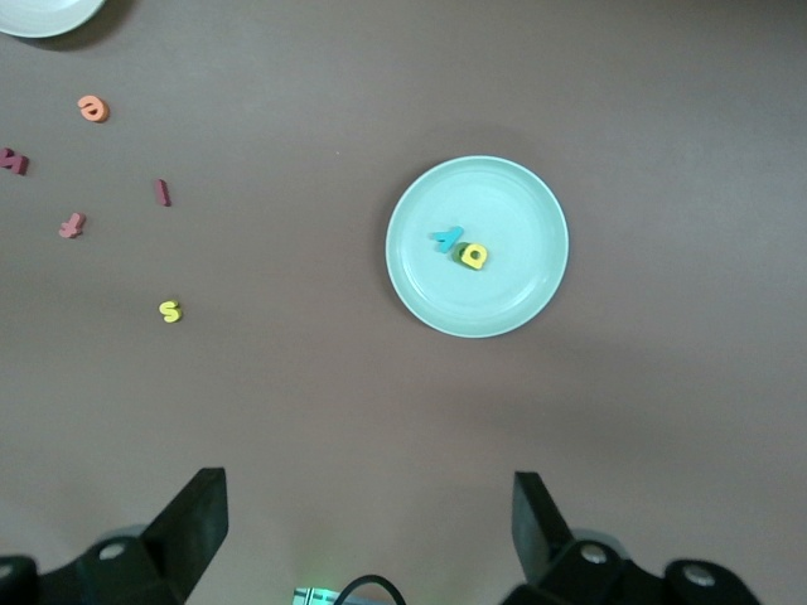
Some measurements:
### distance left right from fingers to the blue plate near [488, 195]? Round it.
Roughly 10 centimetres right.

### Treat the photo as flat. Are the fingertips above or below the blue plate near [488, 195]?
In the photo, the fingertips are below the blue plate near [488, 195].

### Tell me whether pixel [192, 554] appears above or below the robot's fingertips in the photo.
Pixel [192, 554] appears below the robot's fingertips in the photo.

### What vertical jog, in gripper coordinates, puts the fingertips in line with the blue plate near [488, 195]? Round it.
Move the gripper 13 centimetres up.

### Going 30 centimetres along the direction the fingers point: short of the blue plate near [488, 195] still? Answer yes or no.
Yes.

